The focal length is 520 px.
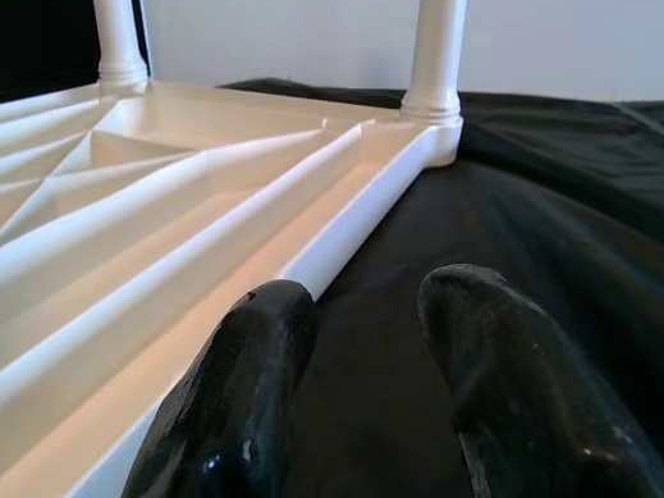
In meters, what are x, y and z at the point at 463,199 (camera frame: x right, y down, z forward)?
(0.086, -0.033, 0.339)

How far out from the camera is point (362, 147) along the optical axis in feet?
1.205

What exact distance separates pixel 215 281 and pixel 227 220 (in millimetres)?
27

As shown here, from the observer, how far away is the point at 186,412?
6.2 cm

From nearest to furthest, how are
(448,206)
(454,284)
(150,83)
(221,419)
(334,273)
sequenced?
1. (221,419)
2. (454,284)
3. (334,273)
4. (448,206)
5. (150,83)

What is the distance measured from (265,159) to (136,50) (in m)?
0.223

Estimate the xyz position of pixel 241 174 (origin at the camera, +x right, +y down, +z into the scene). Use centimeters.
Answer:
(-5.6, -4.6, 31.9)

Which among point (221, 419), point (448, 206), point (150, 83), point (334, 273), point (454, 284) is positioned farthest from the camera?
point (150, 83)

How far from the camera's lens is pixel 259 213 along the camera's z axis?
252 mm

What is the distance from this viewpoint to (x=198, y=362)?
0.073 meters

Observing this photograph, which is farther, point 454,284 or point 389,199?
point 389,199

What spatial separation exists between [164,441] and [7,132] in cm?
36.3

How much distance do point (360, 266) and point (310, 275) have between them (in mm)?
51

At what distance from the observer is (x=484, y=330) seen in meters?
0.076

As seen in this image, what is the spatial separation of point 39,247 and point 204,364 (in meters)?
0.168

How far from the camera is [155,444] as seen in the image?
0.203 feet

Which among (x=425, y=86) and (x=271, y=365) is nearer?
(x=271, y=365)

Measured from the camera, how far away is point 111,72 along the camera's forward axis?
447mm

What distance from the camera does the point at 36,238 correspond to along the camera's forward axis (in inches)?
7.99

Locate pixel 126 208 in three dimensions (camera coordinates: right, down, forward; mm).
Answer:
(-97, -19, 243)

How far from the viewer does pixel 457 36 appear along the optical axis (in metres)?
0.372

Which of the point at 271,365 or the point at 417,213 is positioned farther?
the point at 417,213

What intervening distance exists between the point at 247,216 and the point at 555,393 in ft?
0.643
